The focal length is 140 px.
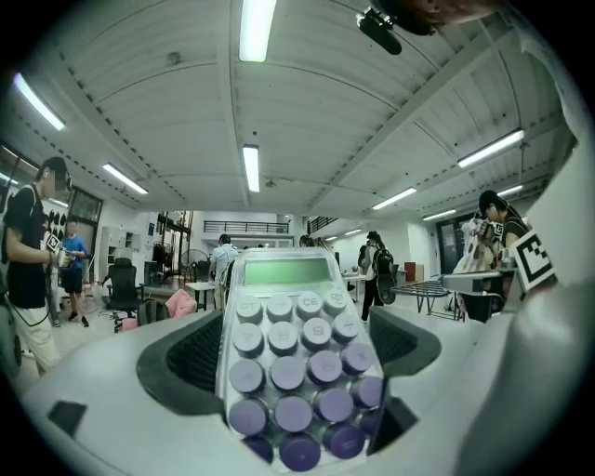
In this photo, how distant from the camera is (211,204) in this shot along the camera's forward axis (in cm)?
378.7

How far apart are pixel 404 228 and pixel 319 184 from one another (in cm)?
353.4

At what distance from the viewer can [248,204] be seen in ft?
12.54

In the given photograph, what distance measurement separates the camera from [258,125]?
1518 mm

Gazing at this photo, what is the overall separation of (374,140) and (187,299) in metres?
2.93

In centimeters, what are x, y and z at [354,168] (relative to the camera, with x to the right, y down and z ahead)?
(101.4, -122.0, 215.4)

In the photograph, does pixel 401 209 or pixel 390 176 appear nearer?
pixel 390 176

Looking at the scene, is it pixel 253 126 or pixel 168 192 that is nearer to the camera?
pixel 253 126

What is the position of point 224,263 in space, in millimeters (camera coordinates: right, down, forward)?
(-1069, 362, 1960)

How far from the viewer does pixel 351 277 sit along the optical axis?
3160mm

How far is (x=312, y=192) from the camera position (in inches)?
137.27

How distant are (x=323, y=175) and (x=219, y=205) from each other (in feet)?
10.10

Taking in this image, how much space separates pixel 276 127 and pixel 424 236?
19.265ft

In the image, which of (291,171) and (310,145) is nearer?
(310,145)

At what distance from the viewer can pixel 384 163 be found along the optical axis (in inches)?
84.72

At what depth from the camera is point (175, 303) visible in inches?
40.34

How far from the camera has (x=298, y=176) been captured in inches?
108.87

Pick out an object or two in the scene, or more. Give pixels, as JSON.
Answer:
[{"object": "calculator", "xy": [293, 354]}]
